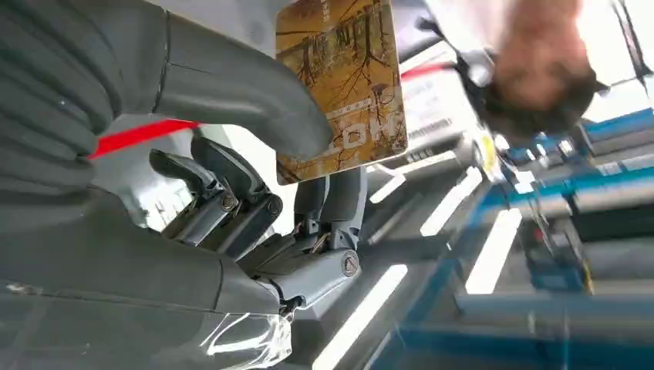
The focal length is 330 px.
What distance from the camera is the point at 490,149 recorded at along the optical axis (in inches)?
76.91

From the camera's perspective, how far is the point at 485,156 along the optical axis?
2.00 metres

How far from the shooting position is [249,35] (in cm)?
145.6

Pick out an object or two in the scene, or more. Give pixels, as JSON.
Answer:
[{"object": "card", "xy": [343, 81]}]
